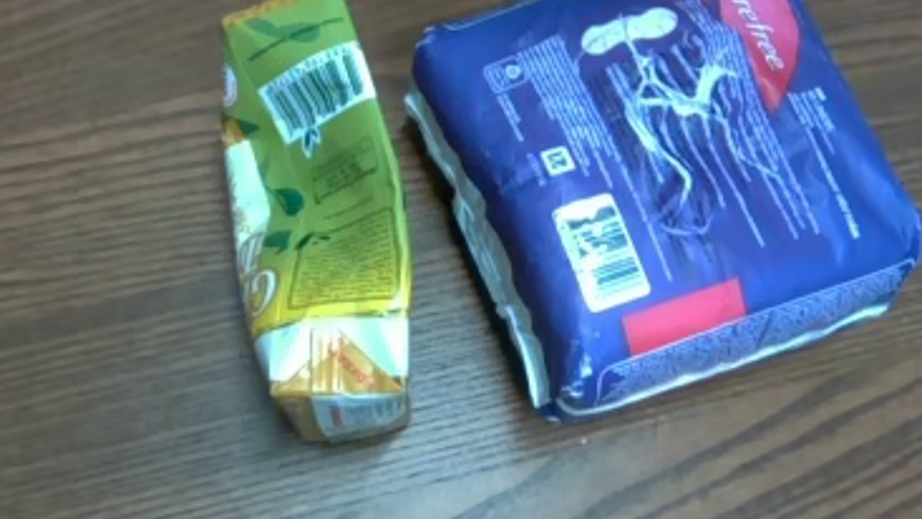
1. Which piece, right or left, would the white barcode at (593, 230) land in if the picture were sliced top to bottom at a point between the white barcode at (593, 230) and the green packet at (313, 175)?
right
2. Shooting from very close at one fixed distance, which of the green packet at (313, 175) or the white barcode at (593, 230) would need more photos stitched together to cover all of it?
the green packet
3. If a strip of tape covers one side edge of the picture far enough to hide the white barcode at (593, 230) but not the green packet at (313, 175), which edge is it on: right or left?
right
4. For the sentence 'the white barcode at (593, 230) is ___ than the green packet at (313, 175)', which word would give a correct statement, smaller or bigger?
smaller
